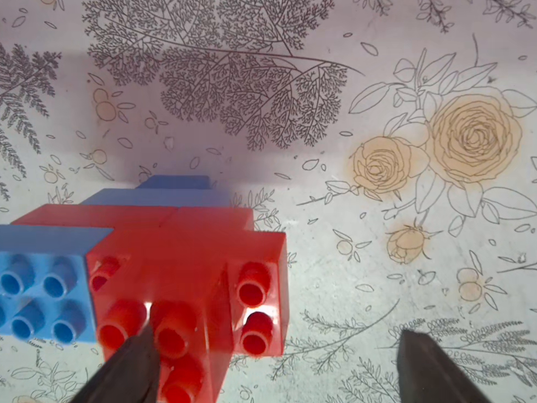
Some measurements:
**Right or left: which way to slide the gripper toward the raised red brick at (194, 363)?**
Left

